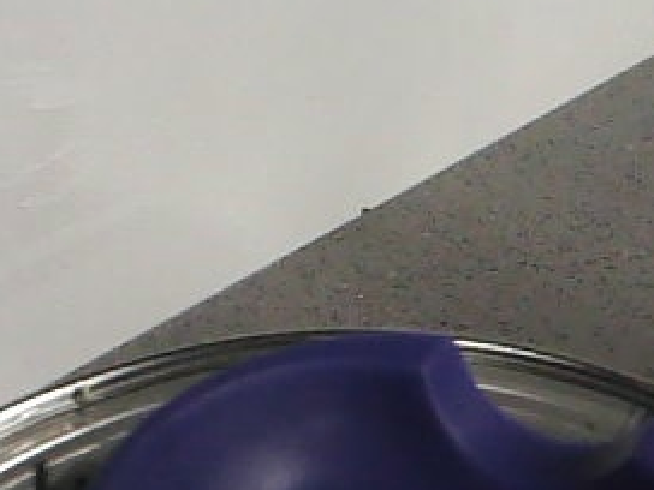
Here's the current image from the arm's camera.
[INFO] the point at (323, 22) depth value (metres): 0.429
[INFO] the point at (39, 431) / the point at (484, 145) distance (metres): 0.376
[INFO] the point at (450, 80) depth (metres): 0.494
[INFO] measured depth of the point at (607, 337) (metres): 0.421
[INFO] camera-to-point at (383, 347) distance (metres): 0.119
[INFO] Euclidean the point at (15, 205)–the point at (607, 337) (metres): 0.207
